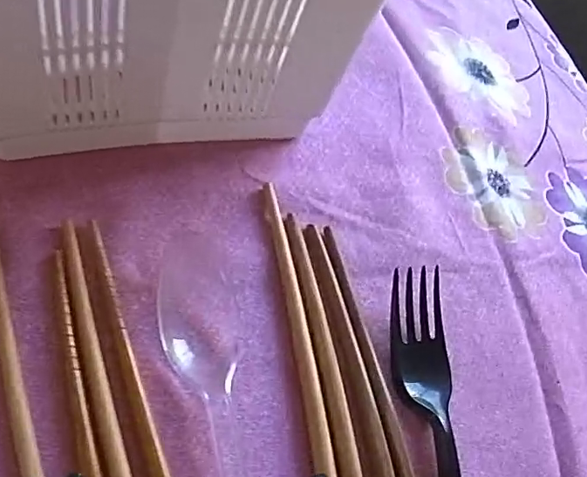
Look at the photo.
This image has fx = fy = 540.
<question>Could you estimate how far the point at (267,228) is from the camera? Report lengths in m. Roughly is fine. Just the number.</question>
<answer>0.20</answer>
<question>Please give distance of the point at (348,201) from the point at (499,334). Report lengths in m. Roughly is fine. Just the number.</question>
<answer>0.08</answer>
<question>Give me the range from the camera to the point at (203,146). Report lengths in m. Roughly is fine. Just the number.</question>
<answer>0.21</answer>
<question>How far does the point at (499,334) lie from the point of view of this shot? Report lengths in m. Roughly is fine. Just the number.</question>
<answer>0.22</answer>
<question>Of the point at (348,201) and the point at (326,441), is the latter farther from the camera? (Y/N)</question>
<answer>N</answer>
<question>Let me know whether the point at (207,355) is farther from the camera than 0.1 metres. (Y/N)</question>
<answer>Y</answer>
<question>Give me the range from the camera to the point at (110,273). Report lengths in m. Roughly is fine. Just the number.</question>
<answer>0.17</answer>
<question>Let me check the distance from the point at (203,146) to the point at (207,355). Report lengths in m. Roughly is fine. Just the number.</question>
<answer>0.09</answer>
